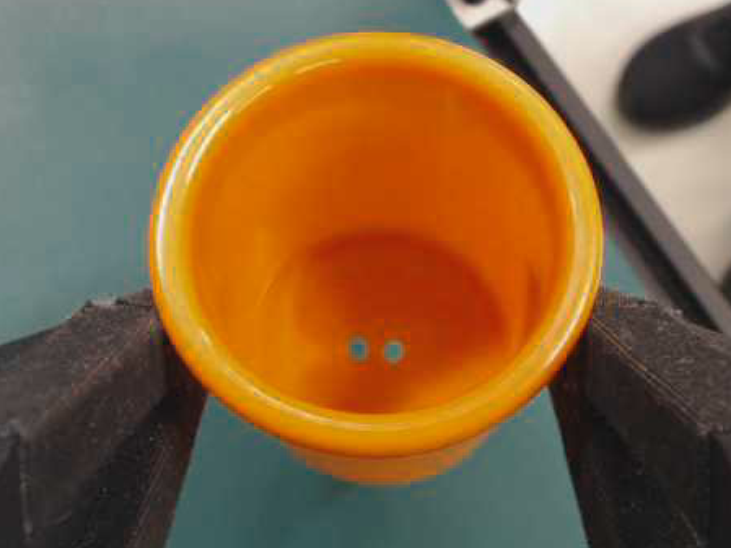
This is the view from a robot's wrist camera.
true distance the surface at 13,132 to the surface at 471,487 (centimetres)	13
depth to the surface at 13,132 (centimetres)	24
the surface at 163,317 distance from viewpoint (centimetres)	13
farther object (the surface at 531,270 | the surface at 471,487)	surface at 471,487
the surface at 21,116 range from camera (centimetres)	24
